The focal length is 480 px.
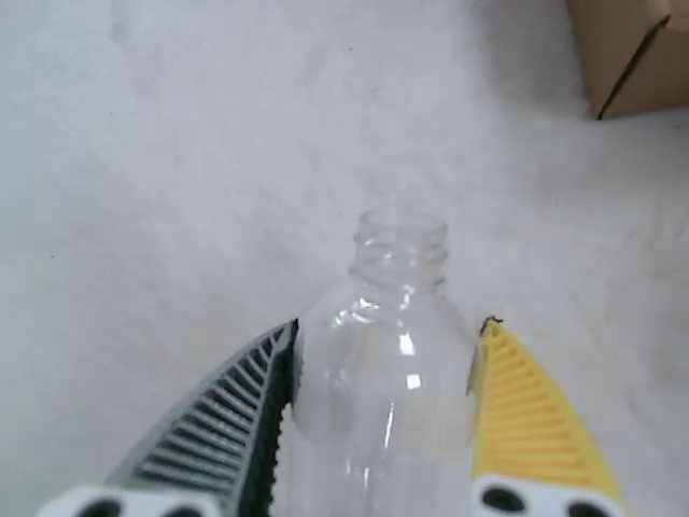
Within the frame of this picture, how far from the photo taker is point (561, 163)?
0.17 m

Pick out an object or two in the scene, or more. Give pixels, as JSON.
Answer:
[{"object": "clear plastic bottle", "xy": [388, 399]}, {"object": "brown cardboard box", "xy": [635, 55]}]

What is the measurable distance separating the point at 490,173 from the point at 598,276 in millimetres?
51

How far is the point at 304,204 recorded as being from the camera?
195mm

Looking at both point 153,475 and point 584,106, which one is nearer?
point 153,475

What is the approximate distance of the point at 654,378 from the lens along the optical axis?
0.504 ft

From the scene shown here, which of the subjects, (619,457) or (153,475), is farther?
(619,457)

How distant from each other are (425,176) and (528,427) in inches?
4.40

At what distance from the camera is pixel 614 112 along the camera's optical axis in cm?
17.1

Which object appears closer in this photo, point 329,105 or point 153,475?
point 153,475

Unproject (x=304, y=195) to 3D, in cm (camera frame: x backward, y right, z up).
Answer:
(-19.6, -1.8, 2.6)

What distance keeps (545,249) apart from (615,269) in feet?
0.07

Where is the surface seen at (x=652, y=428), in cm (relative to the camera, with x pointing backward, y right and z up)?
(-14.7, 9.2, -5.1)

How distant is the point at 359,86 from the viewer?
0.661ft

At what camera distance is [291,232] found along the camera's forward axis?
0.19m

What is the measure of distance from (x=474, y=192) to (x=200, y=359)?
0.12 m

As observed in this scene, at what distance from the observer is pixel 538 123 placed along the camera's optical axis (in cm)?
18.0

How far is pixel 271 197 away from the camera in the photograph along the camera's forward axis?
0.20 m
